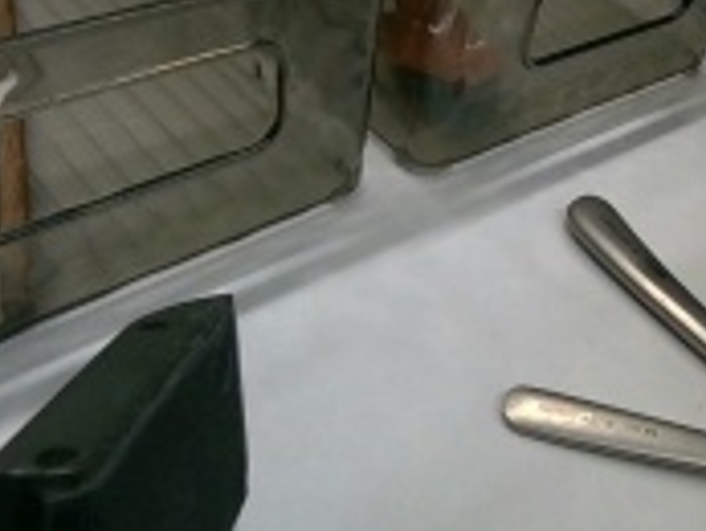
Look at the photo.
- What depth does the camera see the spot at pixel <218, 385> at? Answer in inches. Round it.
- About 4 inches.
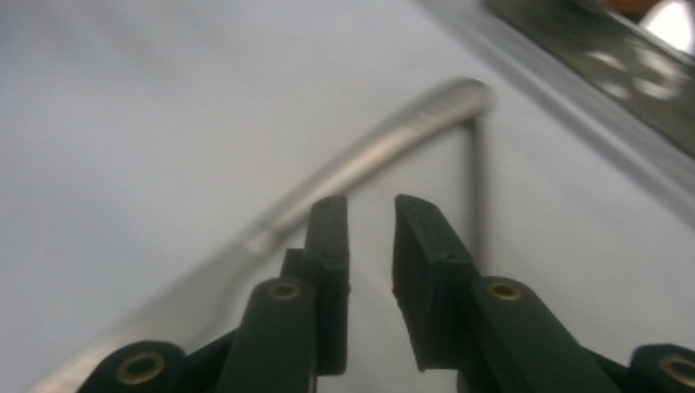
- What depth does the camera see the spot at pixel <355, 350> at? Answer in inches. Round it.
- About 5 inches.
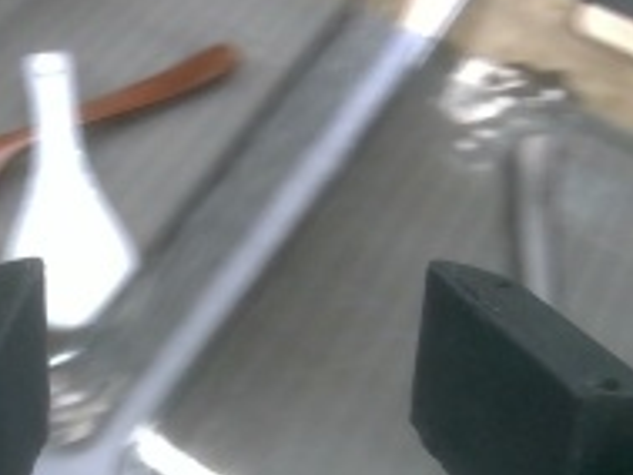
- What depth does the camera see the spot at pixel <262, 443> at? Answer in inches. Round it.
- About 9 inches.
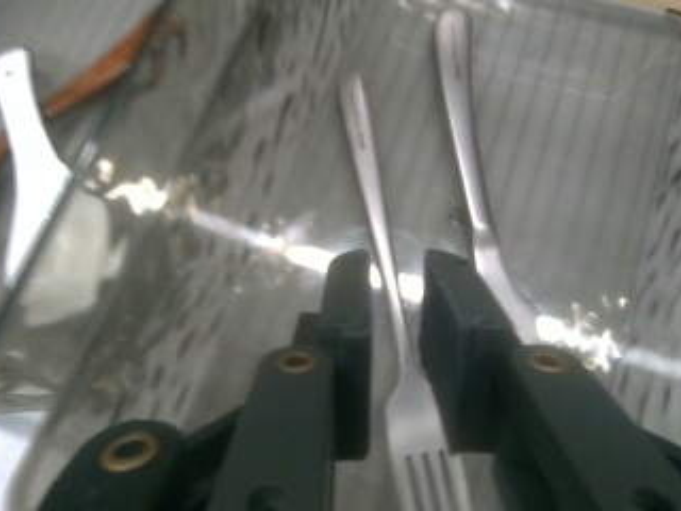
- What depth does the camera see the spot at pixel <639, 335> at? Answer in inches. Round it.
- About 6 inches.
